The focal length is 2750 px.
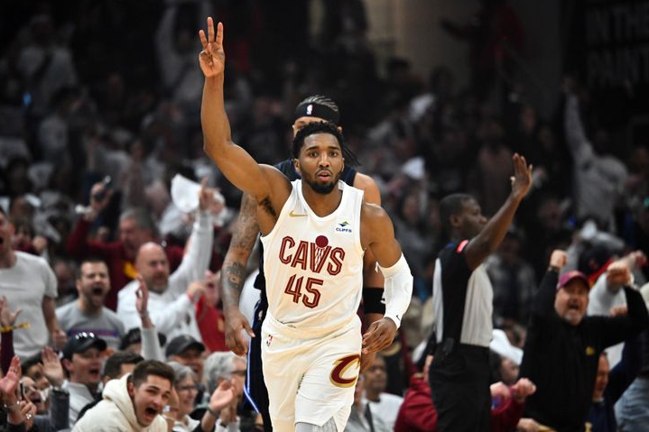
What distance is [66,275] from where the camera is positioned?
24264mm

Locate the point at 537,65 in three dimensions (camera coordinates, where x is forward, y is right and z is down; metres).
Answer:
(38.25, 2.96, -2.09)

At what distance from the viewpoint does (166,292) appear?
2191 cm

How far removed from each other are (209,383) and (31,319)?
1434mm

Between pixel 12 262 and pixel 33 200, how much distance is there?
6.35 meters

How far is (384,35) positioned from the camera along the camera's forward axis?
41315 millimetres

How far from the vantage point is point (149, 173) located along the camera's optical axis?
3084 cm

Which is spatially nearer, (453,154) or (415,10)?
(453,154)

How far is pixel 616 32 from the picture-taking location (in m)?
35.1

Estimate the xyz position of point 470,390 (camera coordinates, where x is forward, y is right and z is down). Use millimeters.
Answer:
(17250, 916, 1092)

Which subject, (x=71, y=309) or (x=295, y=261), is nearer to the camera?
(x=295, y=261)

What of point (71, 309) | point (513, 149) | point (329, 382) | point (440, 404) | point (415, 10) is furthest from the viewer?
point (415, 10)

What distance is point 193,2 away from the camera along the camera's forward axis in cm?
3572

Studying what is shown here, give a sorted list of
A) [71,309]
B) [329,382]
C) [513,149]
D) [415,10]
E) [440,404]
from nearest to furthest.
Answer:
[329,382]
[440,404]
[71,309]
[513,149]
[415,10]

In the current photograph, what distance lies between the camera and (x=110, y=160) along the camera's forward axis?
99.3 ft

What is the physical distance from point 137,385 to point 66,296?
8044 millimetres

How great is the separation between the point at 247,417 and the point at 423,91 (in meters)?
19.9

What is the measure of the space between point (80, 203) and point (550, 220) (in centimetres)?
594

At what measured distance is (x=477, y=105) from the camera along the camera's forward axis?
36002 millimetres

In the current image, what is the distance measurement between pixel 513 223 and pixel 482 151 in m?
1.49

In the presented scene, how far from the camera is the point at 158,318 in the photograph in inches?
820

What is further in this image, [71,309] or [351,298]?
[71,309]

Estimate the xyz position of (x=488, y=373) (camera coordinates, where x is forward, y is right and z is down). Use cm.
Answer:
(1741, 104, 100)
